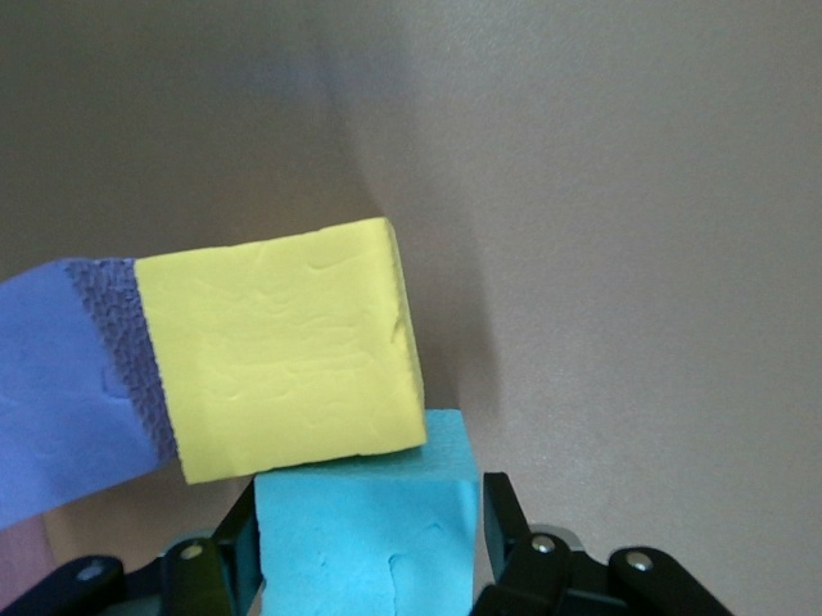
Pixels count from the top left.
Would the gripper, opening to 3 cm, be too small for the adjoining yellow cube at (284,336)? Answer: Yep
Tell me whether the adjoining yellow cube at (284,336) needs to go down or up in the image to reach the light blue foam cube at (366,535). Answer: Down
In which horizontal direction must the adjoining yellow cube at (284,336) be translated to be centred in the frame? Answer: Right
